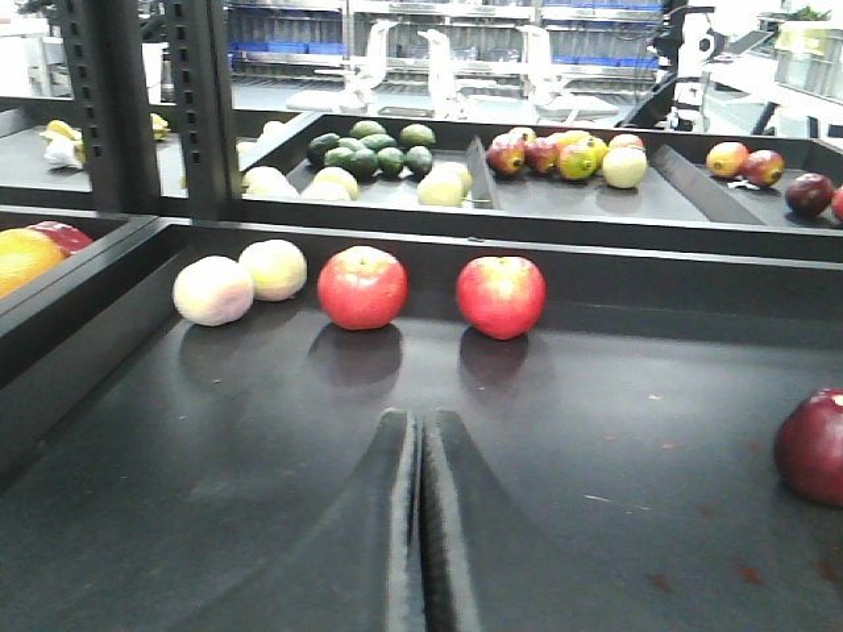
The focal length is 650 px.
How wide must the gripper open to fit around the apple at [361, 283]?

about 9.9 centimeters

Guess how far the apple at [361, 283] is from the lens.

about 69.5 centimeters

